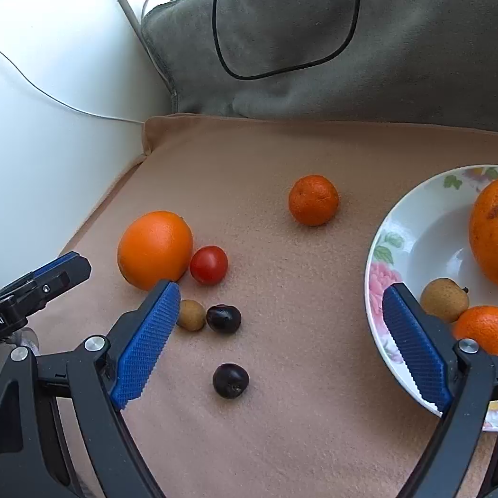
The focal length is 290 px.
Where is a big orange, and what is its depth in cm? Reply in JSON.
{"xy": [154, 250], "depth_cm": 22.2}
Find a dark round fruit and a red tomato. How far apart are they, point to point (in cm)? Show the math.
Dark round fruit: pixel (230, 378), depth ≈ 15.5 cm
Red tomato: pixel (210, 261), depth ≈ 22.5 cm
Difference in the image plane ≈ 6.7 cm
Depth difference = 22.5 - 15.5 = 7.0 cm
Distance = √(difference in the image plane² + depth difference²) = √(6.7² + 7.0²) = 9.7 cm
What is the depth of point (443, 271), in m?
0.17
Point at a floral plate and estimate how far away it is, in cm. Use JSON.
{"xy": [436, 229], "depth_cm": 18.0}
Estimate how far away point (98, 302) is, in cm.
25.8
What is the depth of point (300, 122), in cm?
32.8
